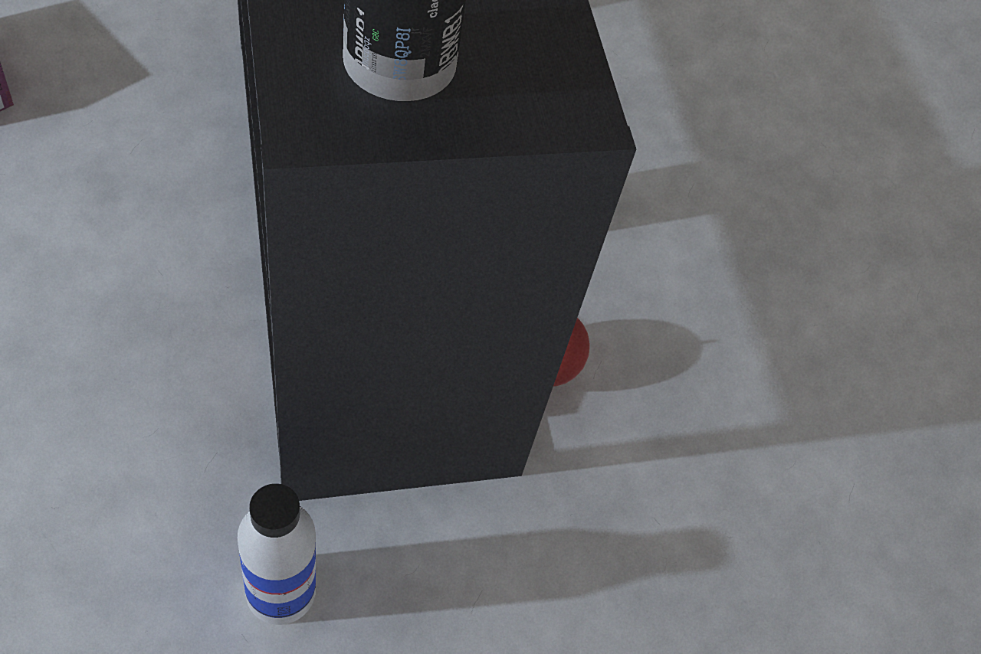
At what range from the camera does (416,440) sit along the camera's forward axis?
0.811m

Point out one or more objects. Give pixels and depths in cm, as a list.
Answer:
- bottle (277, 555): 71.5 cm

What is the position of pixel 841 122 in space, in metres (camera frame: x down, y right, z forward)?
(-0.203, 0.348, 1.149)

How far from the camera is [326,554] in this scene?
84.3cm

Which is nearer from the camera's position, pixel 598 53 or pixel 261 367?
pixel 598 53

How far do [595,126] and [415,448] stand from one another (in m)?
0.322

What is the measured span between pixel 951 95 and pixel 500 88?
774 mm

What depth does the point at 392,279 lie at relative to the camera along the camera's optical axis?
0.635 meters

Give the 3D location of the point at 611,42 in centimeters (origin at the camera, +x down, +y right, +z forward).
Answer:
(-28.8, 12.3, 116.9)

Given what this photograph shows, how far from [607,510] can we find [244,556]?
29.5 cm

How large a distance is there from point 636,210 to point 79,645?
23.21 inches

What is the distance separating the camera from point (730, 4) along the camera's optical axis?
1222mm

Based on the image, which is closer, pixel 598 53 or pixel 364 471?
pixel 598 53

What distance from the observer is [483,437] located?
82.6 cm

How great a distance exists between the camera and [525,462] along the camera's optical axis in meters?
0.875

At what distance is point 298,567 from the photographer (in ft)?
2.400

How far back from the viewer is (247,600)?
2.650 feet
